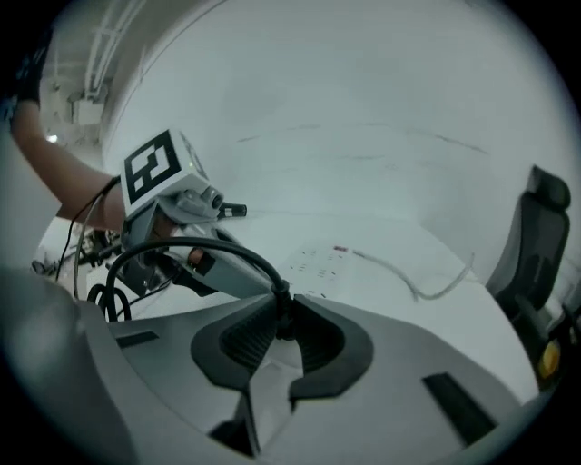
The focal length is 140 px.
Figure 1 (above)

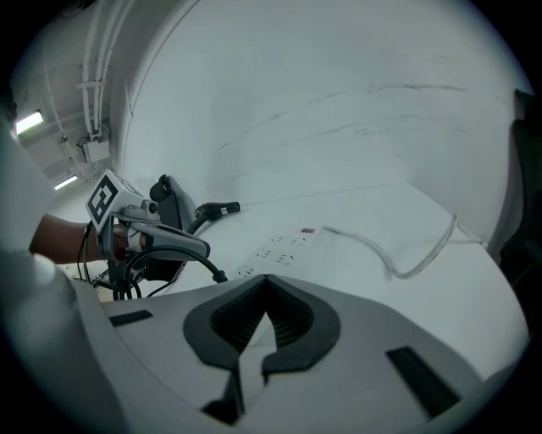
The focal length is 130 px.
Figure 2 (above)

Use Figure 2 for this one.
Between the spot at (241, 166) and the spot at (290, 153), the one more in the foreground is the spot at (290, 153).
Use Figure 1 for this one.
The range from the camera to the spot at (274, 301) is 9.9 cm.
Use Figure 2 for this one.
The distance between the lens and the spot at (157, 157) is 83.2 cm.
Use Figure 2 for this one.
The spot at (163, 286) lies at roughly 22.2 cm from the camera.
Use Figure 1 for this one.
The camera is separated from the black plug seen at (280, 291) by 10.1 cm.
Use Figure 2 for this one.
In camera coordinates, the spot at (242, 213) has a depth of 52.2 cm.
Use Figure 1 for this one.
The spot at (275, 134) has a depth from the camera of 43.6 cm.
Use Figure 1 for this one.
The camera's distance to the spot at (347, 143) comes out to 38.0 cm.
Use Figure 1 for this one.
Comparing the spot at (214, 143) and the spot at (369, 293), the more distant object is the spot at (214, 143).
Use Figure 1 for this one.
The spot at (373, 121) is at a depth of 32.5 cm.
